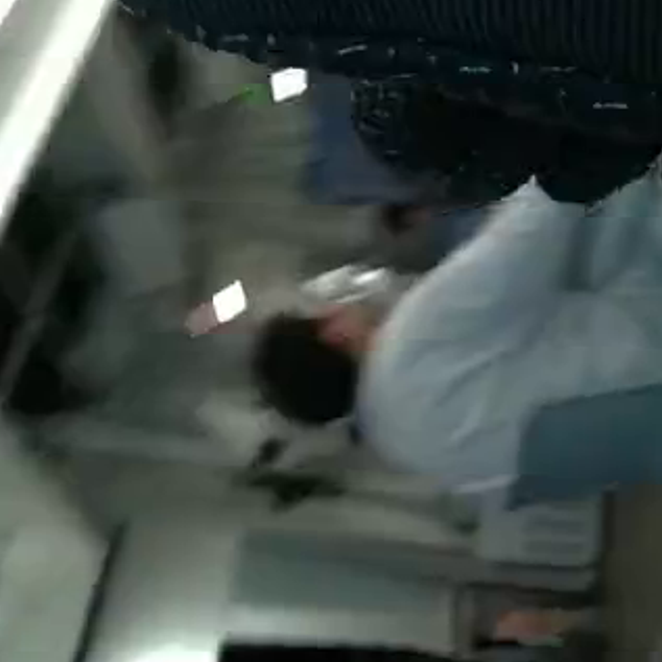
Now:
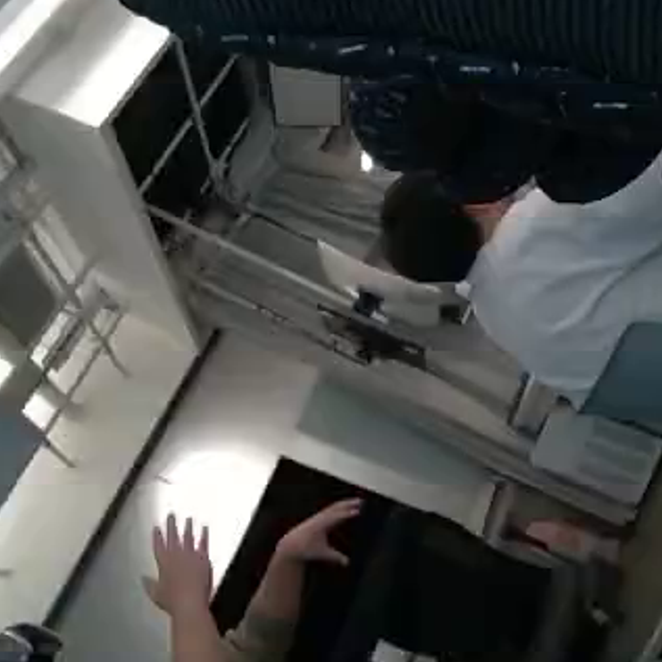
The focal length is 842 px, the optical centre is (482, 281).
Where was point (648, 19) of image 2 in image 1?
on the gripper
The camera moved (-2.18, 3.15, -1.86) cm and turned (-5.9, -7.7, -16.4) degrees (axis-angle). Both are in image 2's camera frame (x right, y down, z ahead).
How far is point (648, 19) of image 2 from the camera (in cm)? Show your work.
Same point in image 1: it moves with the camera, so can't triangulate
Estimated depth ≈ 6.7 cm
